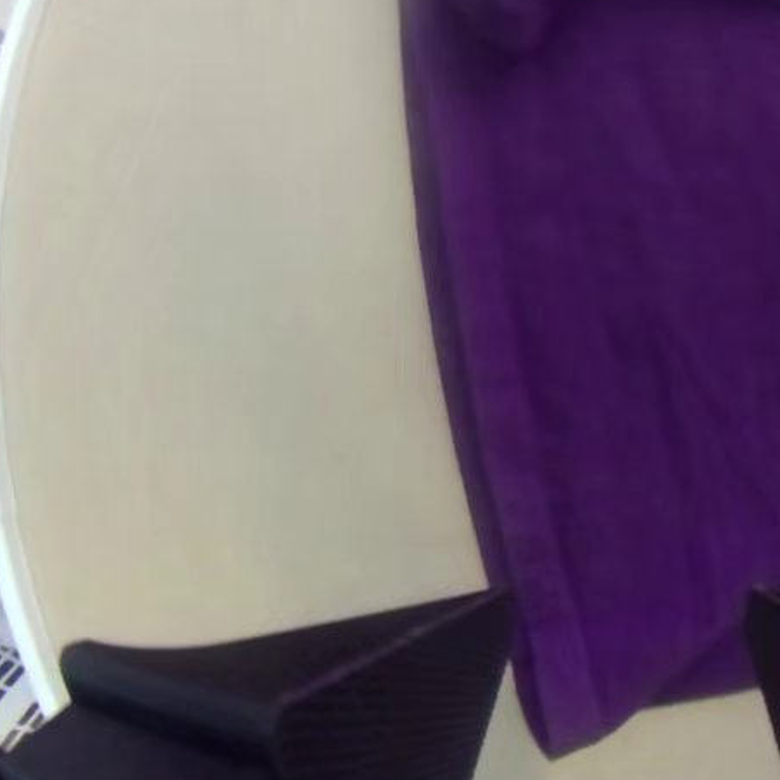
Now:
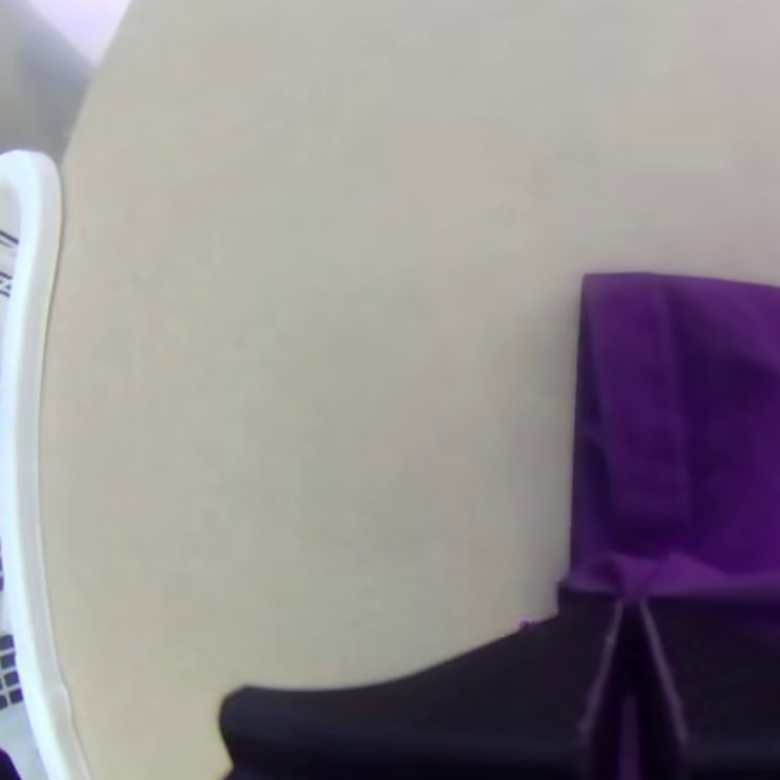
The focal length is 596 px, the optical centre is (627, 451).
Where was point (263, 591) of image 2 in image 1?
[189, 88]
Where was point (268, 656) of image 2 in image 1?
[182, 139]
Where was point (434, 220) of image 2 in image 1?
out of view
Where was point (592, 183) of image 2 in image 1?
out of view
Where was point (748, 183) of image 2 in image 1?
out of view
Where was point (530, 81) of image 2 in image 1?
out of view
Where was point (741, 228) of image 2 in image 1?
out of view
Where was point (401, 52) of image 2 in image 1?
out of view
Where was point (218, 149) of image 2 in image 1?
out of view
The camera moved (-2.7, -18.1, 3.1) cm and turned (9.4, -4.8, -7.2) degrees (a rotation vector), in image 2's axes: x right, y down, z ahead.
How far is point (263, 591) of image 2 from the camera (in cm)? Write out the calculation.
Match in image 1: (189, 88)
Lens distortion: too large to triangulate
Estimated depth ~ 16.1 cm
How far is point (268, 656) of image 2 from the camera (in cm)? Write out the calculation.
Match in image 1: (182, 139)
Lens distortion: too large to triangulate
Estimated depth ~ 16.2 cm
